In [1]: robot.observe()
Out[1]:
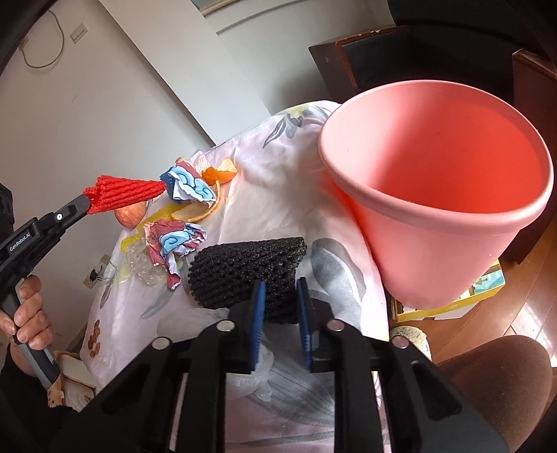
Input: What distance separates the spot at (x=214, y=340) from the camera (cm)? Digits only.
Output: 6.9
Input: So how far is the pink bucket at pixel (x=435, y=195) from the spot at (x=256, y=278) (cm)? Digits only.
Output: 29.3
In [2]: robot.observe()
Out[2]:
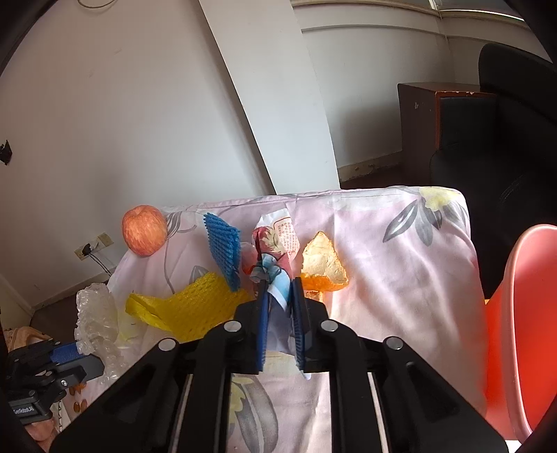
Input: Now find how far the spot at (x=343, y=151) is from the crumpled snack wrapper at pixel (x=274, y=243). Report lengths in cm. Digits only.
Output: 103.5
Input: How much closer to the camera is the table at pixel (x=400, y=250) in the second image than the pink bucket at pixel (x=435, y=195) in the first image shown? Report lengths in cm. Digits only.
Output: 7.7
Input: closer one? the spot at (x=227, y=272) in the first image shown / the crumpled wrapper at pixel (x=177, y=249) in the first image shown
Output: spot at (x=227, y=272) in the first image shown
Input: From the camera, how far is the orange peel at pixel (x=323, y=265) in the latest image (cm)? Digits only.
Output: 19.8
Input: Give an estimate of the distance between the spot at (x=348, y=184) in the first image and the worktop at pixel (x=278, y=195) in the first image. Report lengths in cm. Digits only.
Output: 10.3
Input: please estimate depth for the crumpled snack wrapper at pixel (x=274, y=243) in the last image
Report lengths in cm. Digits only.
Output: 14.3
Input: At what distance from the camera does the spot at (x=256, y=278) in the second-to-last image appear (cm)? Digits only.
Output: 12.4
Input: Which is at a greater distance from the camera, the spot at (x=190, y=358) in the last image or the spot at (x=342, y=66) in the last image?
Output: spot at (x=342, y=66) in the last image
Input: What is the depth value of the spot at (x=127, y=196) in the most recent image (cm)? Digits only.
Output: 85.7
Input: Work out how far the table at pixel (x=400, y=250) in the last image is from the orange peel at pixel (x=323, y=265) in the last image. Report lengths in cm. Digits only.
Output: 7.6
